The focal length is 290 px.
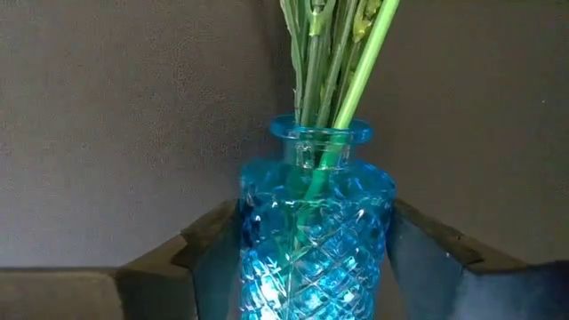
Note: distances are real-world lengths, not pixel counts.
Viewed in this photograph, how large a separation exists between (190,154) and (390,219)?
78 millimetres

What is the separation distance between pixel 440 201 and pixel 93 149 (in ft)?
0.499

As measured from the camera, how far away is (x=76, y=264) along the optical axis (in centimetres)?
12.4

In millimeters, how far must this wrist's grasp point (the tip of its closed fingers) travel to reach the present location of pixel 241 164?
35

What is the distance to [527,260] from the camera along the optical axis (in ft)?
0.512

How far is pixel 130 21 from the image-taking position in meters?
0.098

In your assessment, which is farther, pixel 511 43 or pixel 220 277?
pixel 511 43

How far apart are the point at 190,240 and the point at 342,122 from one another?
55 mm

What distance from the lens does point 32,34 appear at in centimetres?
9.6

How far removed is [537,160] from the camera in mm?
137

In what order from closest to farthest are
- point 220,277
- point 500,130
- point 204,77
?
1. point 220,277
2. point 204,77
3. point 500,130

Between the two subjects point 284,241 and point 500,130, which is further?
point 500,130

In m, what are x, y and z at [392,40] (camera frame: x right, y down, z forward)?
(0.041, -0.047, 0.111)

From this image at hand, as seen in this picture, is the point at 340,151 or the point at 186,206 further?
the point at 186,206

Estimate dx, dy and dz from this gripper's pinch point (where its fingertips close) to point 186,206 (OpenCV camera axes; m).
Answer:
(-0.052, 0.000, 0.012)

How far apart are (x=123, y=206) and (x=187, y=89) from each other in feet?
0.184

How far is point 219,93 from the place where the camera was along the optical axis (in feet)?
0.357

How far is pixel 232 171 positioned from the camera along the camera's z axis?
11.9 cm

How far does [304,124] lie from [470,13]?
0.271 feet

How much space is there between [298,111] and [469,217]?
10.9 cm

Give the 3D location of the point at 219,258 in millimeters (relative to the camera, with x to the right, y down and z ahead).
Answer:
(-17, 24, 73)

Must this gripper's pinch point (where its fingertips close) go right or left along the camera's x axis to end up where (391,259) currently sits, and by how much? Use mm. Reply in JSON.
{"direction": "right", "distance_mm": 24}

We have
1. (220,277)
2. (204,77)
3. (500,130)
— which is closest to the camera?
(220,277)

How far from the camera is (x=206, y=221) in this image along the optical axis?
0.081 m

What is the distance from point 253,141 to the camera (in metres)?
0.116

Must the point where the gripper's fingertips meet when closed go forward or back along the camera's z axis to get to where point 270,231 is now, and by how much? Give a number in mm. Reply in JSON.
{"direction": "back", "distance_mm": 23}

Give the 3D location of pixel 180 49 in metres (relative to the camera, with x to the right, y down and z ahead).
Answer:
(-0.038, -0.040, 0.102)
